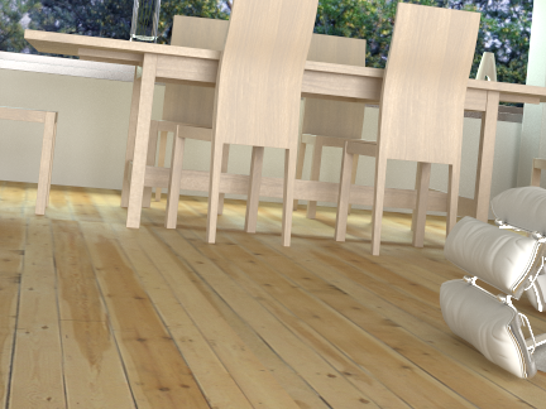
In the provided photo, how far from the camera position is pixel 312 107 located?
6.29m

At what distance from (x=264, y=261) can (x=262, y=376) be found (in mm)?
1758

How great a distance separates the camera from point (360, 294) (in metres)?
3.40

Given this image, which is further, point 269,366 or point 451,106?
point 451,106

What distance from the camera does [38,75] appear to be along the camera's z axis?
6509mm

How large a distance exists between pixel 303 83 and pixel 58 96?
229 cm

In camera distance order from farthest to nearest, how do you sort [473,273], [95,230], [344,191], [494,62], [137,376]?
[494,62]
[344,191]
[95,230]
[473,273]
[137,376]

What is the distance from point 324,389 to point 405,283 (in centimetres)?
163

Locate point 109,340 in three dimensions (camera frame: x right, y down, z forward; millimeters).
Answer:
(-343, 283, 2421)

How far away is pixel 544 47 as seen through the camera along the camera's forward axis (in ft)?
22.2

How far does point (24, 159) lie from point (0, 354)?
4468 millimetres

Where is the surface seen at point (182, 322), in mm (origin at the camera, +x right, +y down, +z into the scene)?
(-211, 275, 2695)

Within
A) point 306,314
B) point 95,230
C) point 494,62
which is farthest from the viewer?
point 494,62

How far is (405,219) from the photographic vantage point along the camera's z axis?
6540 mm

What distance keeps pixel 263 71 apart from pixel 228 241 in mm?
690

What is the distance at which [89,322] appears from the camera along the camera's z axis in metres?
2.59

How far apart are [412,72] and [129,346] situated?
95.6 inches

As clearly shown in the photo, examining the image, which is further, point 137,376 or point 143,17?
point 143,17

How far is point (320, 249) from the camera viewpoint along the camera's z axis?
4.53 m

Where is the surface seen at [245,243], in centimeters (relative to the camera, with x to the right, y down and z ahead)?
(-11, 15, 450)

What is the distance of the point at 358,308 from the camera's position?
314cm

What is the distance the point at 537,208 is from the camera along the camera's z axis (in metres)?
2.53

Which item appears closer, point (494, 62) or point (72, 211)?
point (72, 211)
